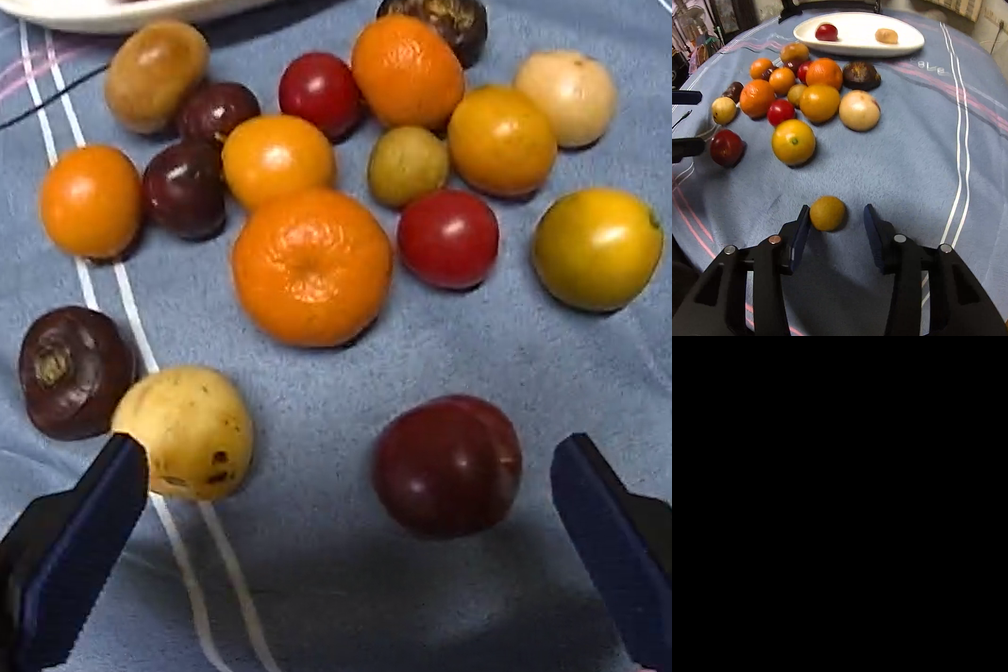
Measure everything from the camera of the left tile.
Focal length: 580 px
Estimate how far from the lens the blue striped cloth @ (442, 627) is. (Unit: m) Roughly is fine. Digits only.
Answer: 0.15
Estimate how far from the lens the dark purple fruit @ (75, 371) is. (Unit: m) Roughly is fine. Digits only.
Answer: 0.16
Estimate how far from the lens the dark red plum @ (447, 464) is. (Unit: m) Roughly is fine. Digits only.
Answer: 0.13
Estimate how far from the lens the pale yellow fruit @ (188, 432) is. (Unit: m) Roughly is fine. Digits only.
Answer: 0.14
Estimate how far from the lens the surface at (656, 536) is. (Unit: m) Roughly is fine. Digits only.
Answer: 0.08
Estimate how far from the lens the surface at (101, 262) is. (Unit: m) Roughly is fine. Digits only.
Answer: 0.19
